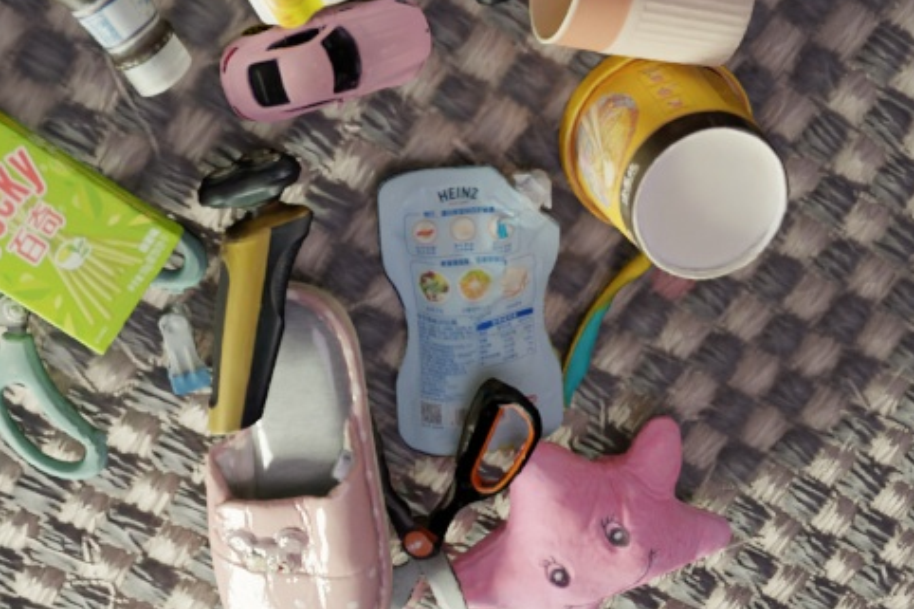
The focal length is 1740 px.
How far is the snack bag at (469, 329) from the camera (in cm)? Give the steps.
Edge pixels: (429, 168), (453, 456)
Actual size parallel to the image plane ≈ 17.8 cm
Size in pixels = √((453 - 429)² + (456 - 168)²) = 289 px
Distance = focal length × actual size / size in pixels = 1740 × 17.8 / 289 = 107.2 cm
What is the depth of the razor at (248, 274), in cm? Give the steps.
Edge pixels: (244, 156), (257, 423)
Actual size parallel to the image plane ≈ 15.3 cm
Size in pixels = √((257 - 244)² + (423 - 156)²) = 267 px
Distance = focal length × actual size / size in pixels = 1740 × 15.3 / 267 = 99.7 cm
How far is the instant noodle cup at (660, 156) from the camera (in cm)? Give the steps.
Edge pixels: (563, 172), (785, 172)
Actual size parallel to the image plane ≈ 13.0 cm
Size in pixels = 785 - 563 = 222 px
Distance = focal length × actual size / size in pixels = 1740 × 13.0 / 222 = 101.9 cm
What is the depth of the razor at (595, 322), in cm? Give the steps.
Edge pixels: (647, 257), (563, 402)
Actual size parallel to the image plane ≈ 10.6 cm
Size in pixels = √((647 - 563)² + (402 - 257)²) = 168 px
Distance = focal length × actual size / size in pixels = 1740 × 10.6 / 168 = 109.8 cm
